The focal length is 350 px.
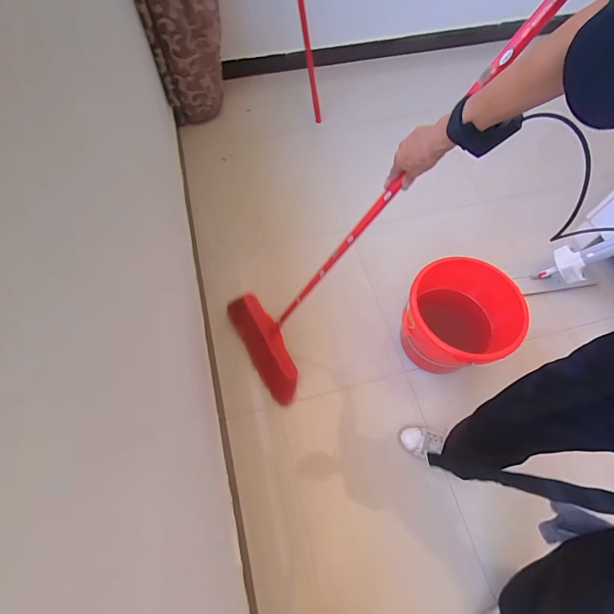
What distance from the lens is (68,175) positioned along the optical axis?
1.229m

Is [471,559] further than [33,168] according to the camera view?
No

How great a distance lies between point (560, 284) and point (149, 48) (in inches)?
66.09

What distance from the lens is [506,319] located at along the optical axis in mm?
876

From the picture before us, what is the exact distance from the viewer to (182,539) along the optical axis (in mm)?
793

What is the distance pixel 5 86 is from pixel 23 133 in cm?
12.8

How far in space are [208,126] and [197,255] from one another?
0.648m

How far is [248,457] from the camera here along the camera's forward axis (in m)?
1.811

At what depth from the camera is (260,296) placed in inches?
54.85

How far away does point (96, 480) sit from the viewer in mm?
787

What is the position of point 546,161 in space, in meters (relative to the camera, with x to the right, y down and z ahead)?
(0.886, -0.539, 1.287)

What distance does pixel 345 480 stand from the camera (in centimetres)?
187.8

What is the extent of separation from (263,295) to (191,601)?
0.941 m

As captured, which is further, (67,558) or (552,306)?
(552,306)

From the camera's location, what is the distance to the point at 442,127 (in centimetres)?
47.7

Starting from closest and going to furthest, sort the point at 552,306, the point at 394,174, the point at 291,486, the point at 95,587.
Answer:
the point at 394,174 < the point at 95,587 < the point at 552,306 < the point at 291,486

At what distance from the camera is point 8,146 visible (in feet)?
3.786

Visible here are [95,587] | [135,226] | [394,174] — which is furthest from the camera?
[135,226]

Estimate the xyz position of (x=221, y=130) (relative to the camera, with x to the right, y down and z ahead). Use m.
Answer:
(-0.366, -0.756, 1.493)

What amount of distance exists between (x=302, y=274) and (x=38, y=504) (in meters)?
1.018

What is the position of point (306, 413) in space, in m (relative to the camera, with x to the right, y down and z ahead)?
(-0.001, 0.609, 1.987)

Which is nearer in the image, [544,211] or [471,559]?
[471,559]
